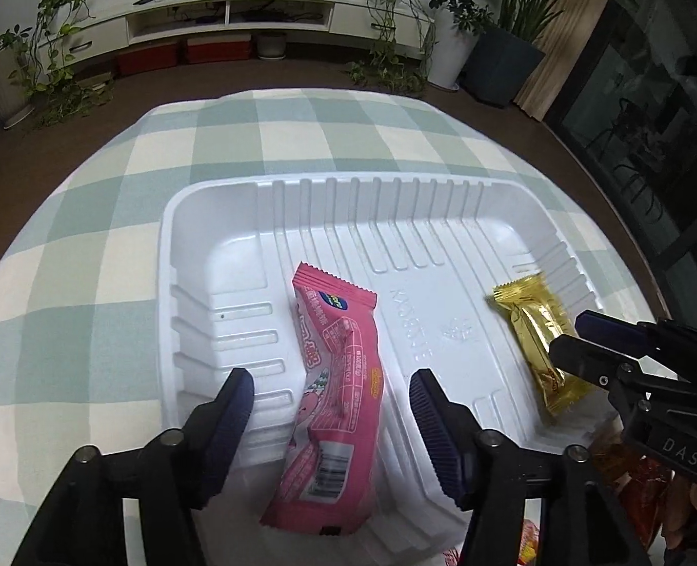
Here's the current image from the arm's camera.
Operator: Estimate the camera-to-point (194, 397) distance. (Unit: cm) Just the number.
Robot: 10.5
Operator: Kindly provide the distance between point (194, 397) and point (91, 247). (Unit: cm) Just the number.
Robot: 11.9
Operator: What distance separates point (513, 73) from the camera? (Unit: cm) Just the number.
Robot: 143.9
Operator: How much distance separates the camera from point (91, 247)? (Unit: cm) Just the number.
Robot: 14.1
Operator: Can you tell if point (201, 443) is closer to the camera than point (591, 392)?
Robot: yes
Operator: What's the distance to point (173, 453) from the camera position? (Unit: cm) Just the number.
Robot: 6.1
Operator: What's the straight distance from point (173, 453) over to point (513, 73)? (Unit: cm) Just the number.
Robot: 220.5
